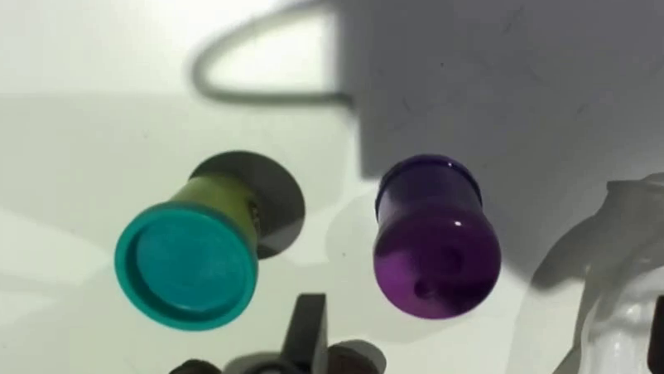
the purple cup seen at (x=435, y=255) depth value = 207 mm
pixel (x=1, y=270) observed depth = 296 mm
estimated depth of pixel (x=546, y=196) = 256 mm
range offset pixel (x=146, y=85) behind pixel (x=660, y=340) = 107 mm
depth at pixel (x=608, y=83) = 236 mm
